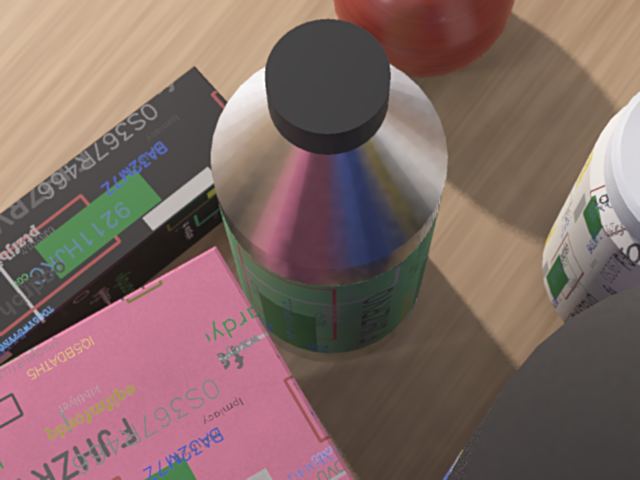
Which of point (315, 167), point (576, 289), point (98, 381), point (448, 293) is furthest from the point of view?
point (448, 293)

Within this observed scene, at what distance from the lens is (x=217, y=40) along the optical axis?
477mm

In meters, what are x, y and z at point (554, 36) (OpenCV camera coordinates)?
(0.091, -0.079, 0.475)

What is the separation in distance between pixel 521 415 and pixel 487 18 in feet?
0.859

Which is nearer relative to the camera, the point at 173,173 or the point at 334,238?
the point at 334,238

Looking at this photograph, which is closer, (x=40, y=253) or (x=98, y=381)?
(x=98, y=381)

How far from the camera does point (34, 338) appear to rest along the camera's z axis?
41.1cm

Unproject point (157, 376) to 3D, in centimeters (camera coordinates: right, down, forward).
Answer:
(-3.6, 3.0, 26.7)

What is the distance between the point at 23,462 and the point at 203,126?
0.187m

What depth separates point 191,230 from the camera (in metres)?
0.436

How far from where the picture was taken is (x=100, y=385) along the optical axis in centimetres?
26.7

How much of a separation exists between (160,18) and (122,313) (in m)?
0.233

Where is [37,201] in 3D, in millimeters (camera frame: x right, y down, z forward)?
(-97, -13, 418)

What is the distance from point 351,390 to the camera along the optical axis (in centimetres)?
43.3

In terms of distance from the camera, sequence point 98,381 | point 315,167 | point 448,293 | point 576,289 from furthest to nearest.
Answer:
point 448,293 > point 576,289 > point 315,167 > point 98,381

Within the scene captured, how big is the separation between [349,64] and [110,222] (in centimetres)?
15.2

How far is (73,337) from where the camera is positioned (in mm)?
270

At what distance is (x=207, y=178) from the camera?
0.420 metres

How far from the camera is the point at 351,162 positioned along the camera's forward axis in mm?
304

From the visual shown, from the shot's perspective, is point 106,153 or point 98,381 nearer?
point 98,381

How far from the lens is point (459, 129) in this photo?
464mm

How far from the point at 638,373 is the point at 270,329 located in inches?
10.11

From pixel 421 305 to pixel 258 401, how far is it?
0.605 feet
